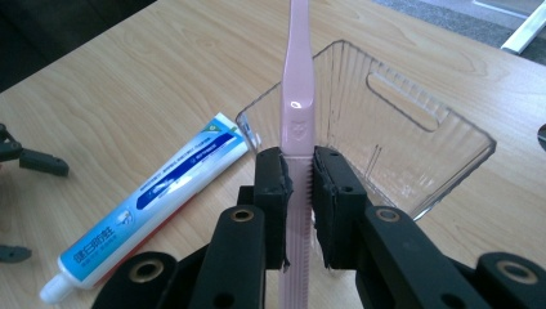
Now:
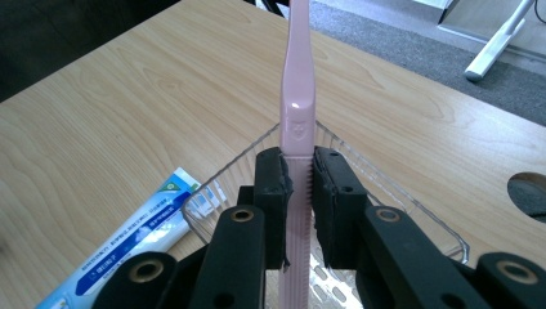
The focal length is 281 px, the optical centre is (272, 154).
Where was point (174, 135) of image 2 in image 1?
[213, 87]
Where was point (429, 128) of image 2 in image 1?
[460, 81]
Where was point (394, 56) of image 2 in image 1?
hidden
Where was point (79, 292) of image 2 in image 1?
[139, 207]
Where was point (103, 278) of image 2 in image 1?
[158, 198]
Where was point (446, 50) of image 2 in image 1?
[480, 27]
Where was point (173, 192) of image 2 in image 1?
[215, 132]
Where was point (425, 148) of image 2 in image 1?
[455, 99]
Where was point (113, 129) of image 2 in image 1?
[157, 82]
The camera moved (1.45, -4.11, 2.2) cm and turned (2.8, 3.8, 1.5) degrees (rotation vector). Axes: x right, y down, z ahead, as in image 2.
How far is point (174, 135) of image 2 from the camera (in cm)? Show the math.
Match in image 1: (213, 87)
Lens distortion: small
Corrected for the turn = (213, 87) rotated by (-2.8, -3.8, -1.5) degrees = (192, 102)
Parallax in y = 102 - 135 = -33 px
Pixels from centre = 102 - 154 = -52 px
Depth = (focal length * move down - pixels from centre * move ahead) / parallax = (281 * (-4.11) - (-52) * 2.2) / (-33) = (-1154.91 - (-114.4)) / (-33) = -1040.51 / (-33) = 31.5 cm
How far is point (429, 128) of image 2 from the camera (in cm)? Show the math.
Match in image 1: (460, 81)
Lens distortion: small
Corrected for the turn = (460, 81) rotated by (-2.8, -3.8, -1.5) degrees = (431, 94)
Parallax in y = 94 - 128 = -34 px
Pixels from centre = 94 - 154 = -60 px
Depth = (focal length * move down - pixels from centre * move ahead) / parallax = (281 * (-4.11) - (-60) * 2.2) / (-34) = (-1154.91 - (-132)) / (-34) = -1022.91 / (-34) = 30.1 cm
